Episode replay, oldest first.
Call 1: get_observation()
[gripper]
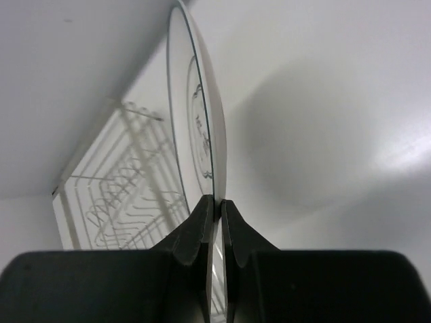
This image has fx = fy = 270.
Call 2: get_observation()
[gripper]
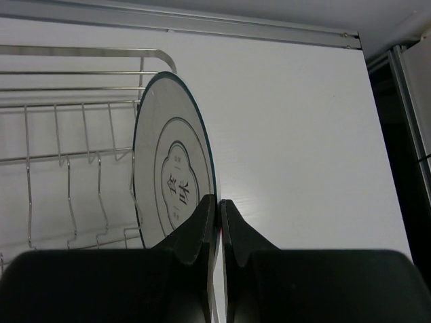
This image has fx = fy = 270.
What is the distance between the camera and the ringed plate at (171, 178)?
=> 0.200 metres
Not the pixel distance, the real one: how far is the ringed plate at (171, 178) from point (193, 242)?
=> 0.119 metres
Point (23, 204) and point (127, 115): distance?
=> 0.163 metres
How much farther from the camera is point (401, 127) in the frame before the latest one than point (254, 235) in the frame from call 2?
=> 0.180 metres
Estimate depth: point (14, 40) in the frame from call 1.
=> 0.479 metres
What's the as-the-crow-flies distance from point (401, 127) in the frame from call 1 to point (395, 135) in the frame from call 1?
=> 0.010 metres
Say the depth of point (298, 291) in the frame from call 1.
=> 0.032 metres
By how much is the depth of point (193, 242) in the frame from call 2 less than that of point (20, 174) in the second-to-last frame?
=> 0.733 metres
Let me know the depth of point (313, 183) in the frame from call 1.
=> 0.333 metres
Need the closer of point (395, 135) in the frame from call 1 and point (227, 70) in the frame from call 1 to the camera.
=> Point (395, 135) in the frame from call 1
